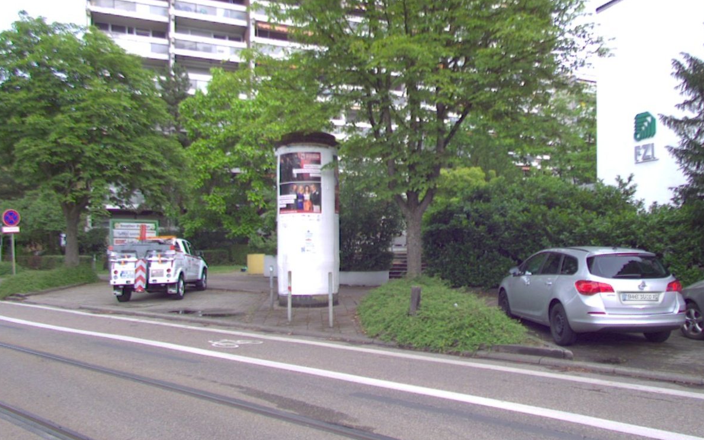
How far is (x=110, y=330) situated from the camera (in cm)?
1239

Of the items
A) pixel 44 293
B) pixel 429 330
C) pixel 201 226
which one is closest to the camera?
pixel 429 330

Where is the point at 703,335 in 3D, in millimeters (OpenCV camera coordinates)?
(5535, 1774, 8857)

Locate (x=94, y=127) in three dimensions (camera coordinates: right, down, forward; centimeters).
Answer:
(-951, -334, 2300)

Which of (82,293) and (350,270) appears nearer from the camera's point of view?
(350,270)

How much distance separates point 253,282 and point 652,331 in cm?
1971

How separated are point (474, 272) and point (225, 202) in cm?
2587

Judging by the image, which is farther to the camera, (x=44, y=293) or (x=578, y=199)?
(x=44, y=293)

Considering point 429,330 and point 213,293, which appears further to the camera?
point 213,293

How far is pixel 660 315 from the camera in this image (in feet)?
25.9

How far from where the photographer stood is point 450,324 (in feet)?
30.5

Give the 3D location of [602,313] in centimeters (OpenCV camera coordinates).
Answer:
(350, 128, 797)

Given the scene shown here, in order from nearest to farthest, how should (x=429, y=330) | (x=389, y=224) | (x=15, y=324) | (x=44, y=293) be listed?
(x=429, y=330), (x=15, y=324), (x=389, y=224), (x=44, y=293)

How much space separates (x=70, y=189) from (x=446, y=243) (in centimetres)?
1738

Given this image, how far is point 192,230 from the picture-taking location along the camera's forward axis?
119ft

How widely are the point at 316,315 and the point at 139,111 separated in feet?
56.1

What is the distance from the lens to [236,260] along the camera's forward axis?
123 feet

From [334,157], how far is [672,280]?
8.76 m

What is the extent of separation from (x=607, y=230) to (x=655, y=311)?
6980 mm

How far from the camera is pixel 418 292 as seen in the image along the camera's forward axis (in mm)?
12225

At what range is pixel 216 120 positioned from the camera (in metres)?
35.8

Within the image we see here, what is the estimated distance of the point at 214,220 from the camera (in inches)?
1489

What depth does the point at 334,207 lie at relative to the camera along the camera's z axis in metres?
14.8
